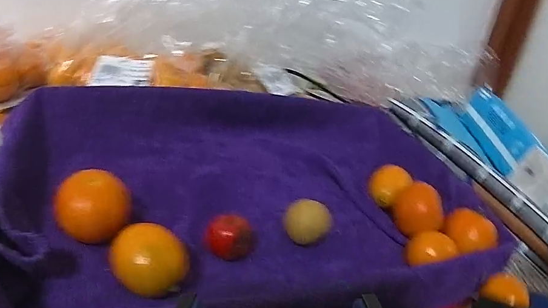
> The tan-brown round fruit located at (306,217) width? Give it in cm.
2.7
> Tell me the distance from the viewpoint to the small red fruit located at (228,237). Give it in cm.
19.0
> With the gripper opened to 1cm, will the small red fruit located at (228,237) fit between the fingers? Write 1 for yes and 0 for no.
0
> Which is further into the scene, the tan-brown round fruit located at (306,217) or the orange located at (94,207)?
tan-brown round fruit
> Not the pixel distance, the real one: how far is the orange located at (94,207) from the small red fruit located at (228,237)? Give it in cm.
7.0
